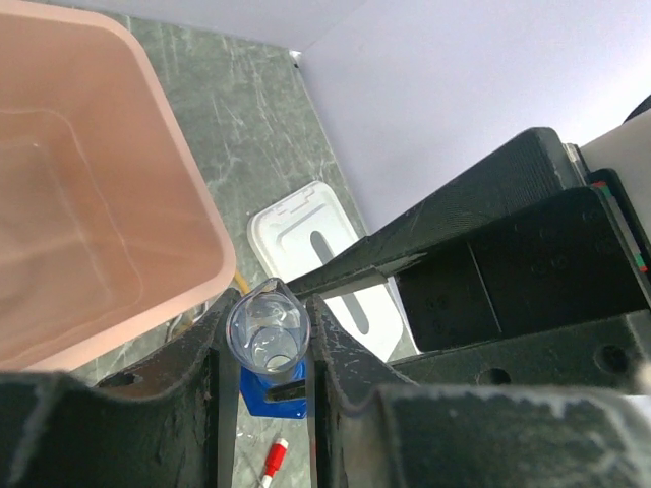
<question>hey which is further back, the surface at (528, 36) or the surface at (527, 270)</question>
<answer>surface at (528, 36)</answer>
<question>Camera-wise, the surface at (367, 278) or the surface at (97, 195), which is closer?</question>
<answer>surface at (367, 278)</answer>
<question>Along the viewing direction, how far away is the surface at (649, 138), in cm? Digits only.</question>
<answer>14</answer>
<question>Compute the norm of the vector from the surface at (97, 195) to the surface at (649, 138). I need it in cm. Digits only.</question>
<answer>38</answer>
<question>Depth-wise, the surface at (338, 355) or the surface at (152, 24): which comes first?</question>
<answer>surface at (338, 355)</answer>
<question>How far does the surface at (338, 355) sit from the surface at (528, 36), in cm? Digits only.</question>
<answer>70</answer>
